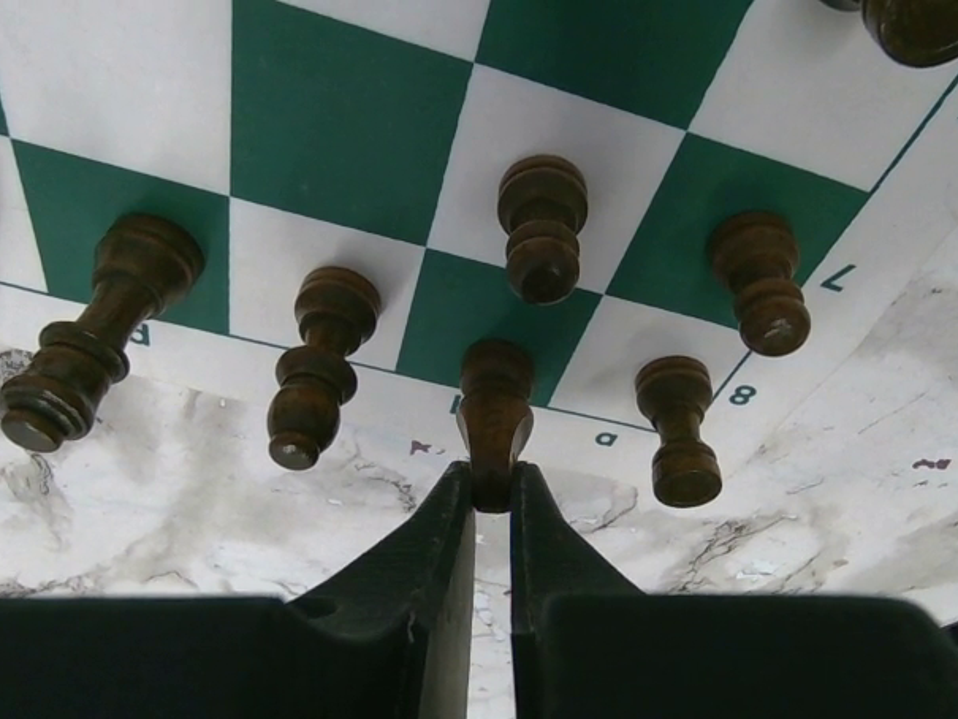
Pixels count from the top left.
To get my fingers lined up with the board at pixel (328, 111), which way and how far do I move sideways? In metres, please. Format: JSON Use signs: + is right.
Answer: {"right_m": -0.026}
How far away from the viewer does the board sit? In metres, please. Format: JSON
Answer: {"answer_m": 0.114}
